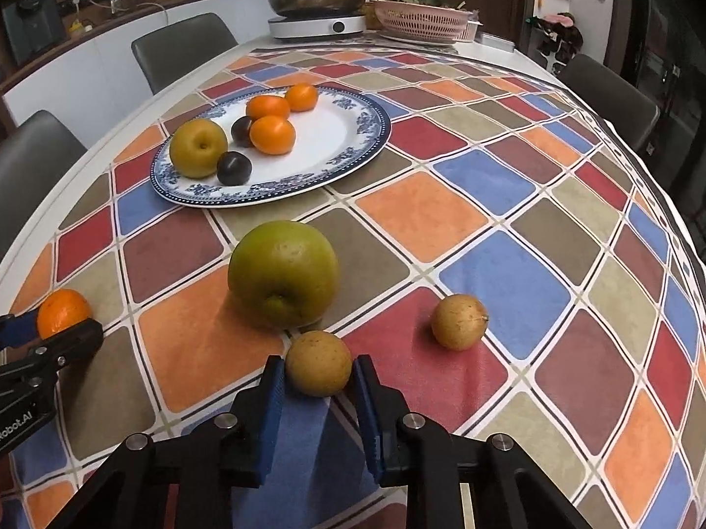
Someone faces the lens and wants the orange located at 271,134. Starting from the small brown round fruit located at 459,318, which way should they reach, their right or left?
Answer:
Right.
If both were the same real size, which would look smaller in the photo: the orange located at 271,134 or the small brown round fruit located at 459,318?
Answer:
The orange.
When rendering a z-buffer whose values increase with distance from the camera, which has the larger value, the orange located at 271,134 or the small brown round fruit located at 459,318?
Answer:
The orange.
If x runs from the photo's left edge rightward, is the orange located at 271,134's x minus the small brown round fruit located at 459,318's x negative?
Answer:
Yes.
